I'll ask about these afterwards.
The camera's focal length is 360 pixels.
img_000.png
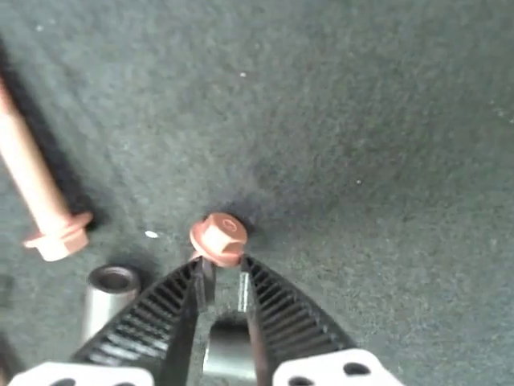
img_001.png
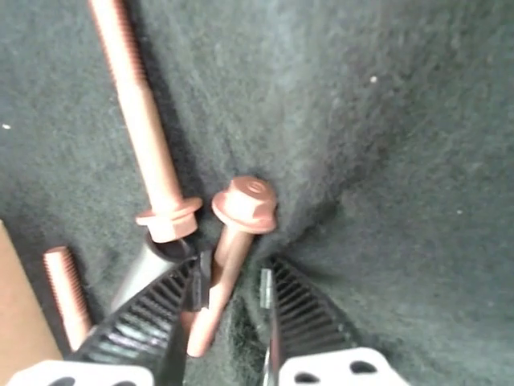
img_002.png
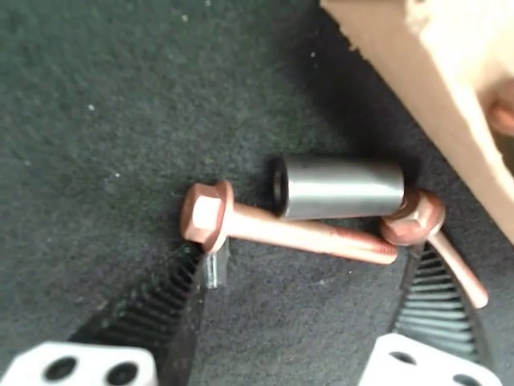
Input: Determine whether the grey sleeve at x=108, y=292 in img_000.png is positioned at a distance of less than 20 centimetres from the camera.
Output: Yes
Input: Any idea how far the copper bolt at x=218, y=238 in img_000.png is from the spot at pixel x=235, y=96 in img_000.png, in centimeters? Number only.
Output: 4.4
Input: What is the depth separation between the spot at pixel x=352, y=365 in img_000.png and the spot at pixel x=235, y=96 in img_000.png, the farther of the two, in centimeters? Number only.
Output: 3.6
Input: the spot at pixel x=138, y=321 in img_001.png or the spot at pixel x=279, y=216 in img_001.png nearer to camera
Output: spot at pixel x=138, y=321 in img_001.png
